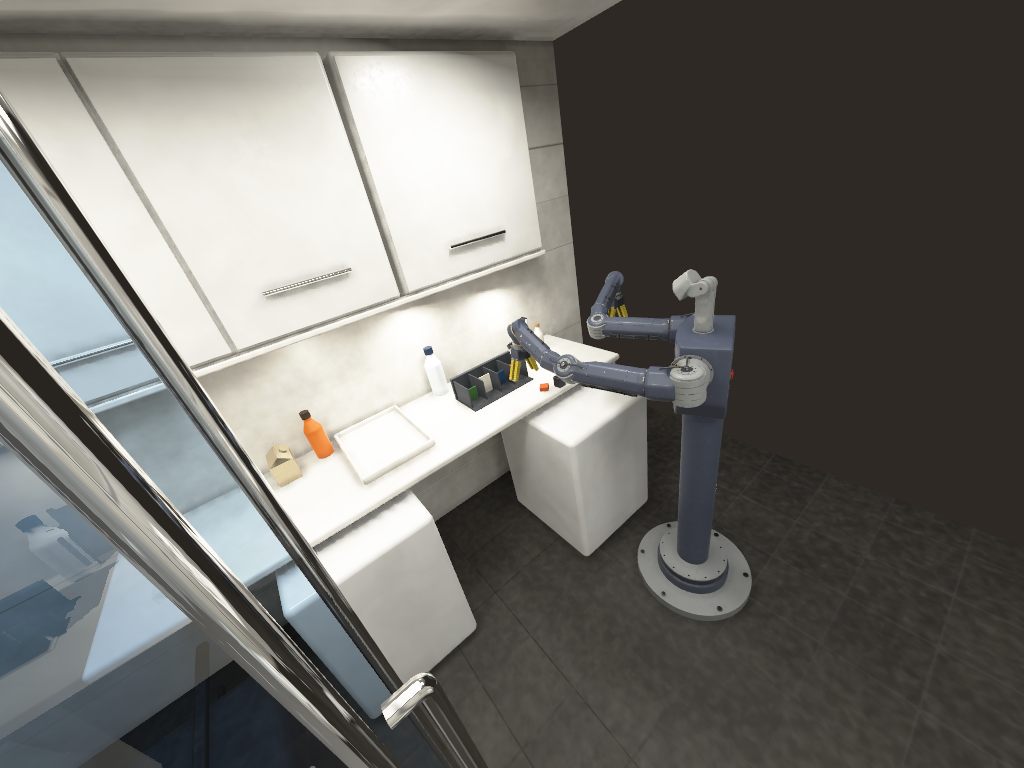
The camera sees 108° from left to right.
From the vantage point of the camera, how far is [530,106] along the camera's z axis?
7.035ft

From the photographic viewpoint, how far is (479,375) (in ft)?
7.103

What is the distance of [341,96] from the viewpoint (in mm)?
1489

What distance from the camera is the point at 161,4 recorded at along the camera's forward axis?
109.7cm

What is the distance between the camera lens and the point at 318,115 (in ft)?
4.753

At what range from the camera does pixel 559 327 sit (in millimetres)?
2799

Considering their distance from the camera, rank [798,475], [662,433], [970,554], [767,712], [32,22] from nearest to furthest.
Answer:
1. [32,22]
2. [767,712]
3. [970,554]
4. [798,475]
5. [662,433]

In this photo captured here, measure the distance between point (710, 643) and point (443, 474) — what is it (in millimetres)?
1699

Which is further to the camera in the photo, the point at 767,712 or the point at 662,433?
the point at 662,433

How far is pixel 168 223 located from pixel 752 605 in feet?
9.470

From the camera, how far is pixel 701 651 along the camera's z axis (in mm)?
1652

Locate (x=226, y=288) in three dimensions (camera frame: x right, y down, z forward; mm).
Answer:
(-1100, -368, 1428)

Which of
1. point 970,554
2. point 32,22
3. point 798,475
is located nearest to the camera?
point 32,22

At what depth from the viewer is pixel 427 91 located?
165.9 centimetres

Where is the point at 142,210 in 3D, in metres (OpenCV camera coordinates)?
(-1.234, -0.580, 1.238)

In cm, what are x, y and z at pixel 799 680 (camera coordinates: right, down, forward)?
(116.9, 120.5, 150.6)

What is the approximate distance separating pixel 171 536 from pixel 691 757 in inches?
75.79

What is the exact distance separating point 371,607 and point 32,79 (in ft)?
6.389

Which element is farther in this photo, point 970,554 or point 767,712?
point 970,554

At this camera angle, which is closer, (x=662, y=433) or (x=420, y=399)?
(x=420, y=399)

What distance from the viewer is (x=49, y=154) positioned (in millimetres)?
1094

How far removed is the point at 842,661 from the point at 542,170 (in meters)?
2.857

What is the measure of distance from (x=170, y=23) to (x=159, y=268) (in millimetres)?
779
